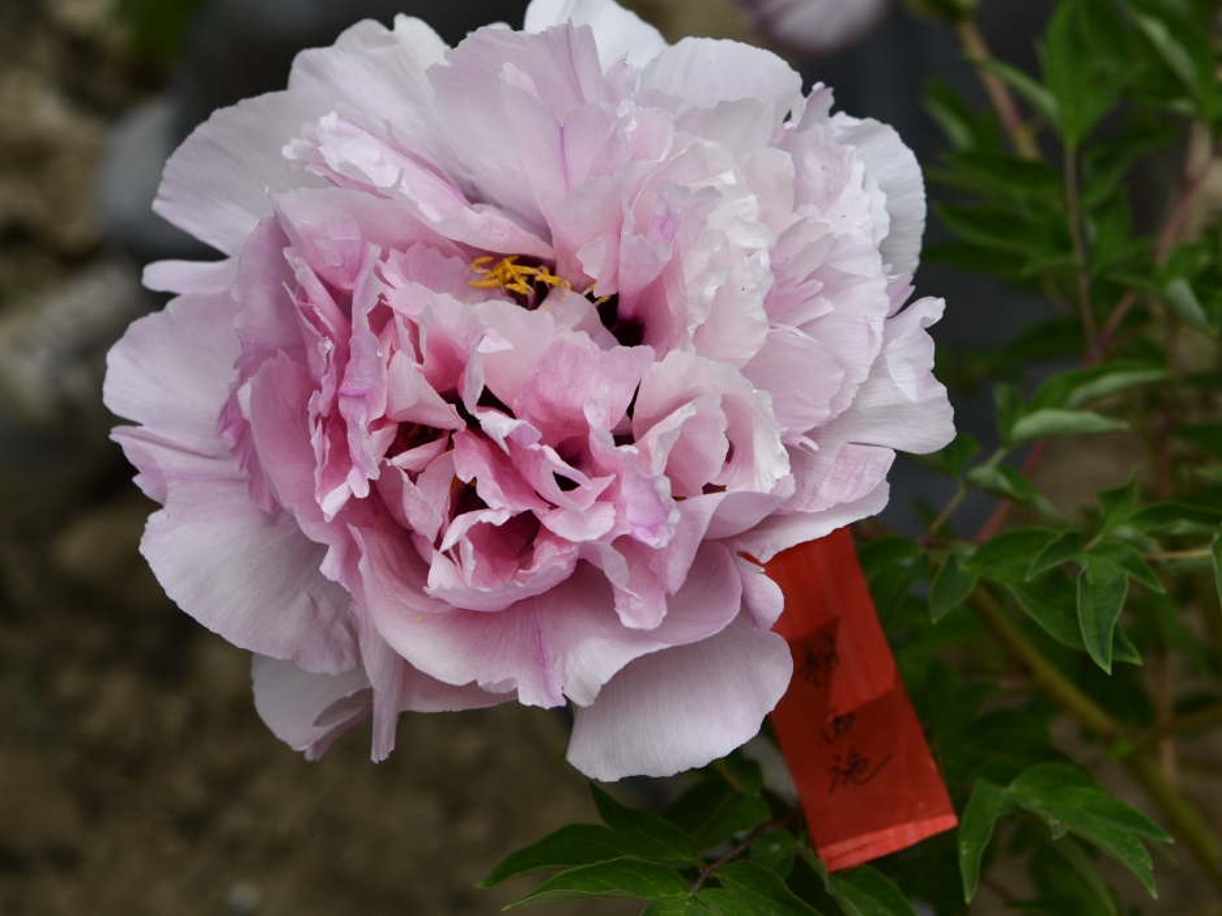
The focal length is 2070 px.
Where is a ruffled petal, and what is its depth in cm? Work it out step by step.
Position in the image: (682, 706)
Opposite edges: (567, 761), (790, 651)
Size in the image = √((790 − 567)² + (761 − 651)²) = 249 px
Physical size ≈ 4.8 cm
Distance from the camera = focal length × physical size ÷ size in the image = 2070 × 4.8 ÷ 249 = 39.9 cm
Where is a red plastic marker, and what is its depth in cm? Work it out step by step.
Position in the image: (848, 712)
Opposite edges: (809, 542), (884, 855)
Size in the image = √((884 − 809)² + (855 − 542)²) = 322 px
Physical size ≈ 6.8 cm
Distance from the camera = focal length × physical size ÷ size in the image = 2070 × 6.8 ÷ 322 = 43.7 cm
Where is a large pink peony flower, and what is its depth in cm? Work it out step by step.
Position in the image: (524, 373)
Opposite edges: (141, 542), (922, 209)
Size in the image = √((922 − 141)² + (542 − 209)²) = 849 px
Physical size ≈ 16.3 cm
Distance from the camera = focal length × physical size ÷ size in the image = 2070 × 16.3 ÷ 849 = 39.7 cm
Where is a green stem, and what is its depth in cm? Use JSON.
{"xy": [1133, 761], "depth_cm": 50.9}
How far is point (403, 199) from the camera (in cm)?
39.9
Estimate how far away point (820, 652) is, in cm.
43.9
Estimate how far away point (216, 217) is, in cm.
41.9
